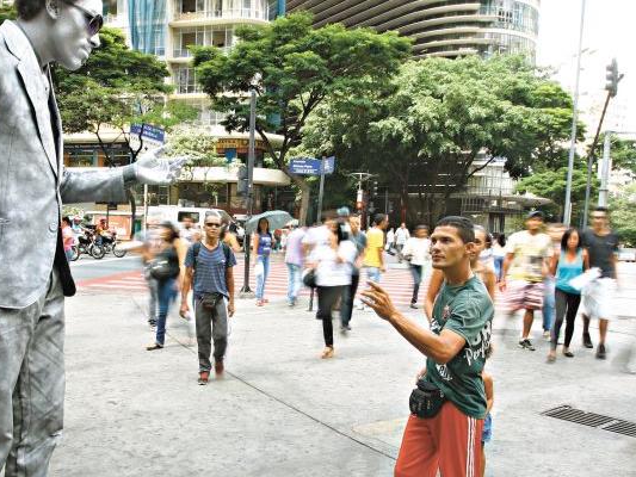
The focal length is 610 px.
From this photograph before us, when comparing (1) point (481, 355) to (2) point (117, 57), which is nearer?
(1) point (481, 355)

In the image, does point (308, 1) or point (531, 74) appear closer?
point (531, 74)

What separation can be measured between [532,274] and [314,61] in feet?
61.3

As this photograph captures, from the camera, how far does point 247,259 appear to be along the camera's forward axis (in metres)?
12.7

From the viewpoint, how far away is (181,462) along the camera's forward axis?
3.70 metres

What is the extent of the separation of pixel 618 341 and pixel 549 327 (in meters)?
0.87

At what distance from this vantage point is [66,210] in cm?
3204

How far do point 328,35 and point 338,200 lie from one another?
14.2 meters

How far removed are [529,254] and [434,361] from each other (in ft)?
17.4

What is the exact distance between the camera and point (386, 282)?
16141 millimetres

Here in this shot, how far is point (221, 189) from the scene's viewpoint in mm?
43504

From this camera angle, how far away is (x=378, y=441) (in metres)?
4.12

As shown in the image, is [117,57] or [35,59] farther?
[117,57]

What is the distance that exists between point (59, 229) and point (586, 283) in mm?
6155

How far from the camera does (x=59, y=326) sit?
6.88 ft

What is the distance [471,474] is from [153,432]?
251cm

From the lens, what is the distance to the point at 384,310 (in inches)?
87.2

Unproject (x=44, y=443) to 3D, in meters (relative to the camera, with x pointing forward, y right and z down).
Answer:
(2.03, -0.91, 0.68)

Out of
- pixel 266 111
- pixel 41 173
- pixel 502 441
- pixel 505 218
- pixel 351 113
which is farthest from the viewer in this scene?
pixel 505 218

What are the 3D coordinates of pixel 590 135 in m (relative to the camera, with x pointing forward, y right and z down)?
(41.63, 18.40, -6.98)

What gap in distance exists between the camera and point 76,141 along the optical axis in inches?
1642

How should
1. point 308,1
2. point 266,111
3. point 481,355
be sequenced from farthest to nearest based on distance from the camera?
point 308,1
point 266,111
point 481,355

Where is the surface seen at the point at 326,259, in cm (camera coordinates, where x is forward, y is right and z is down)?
(747, 10, 25)
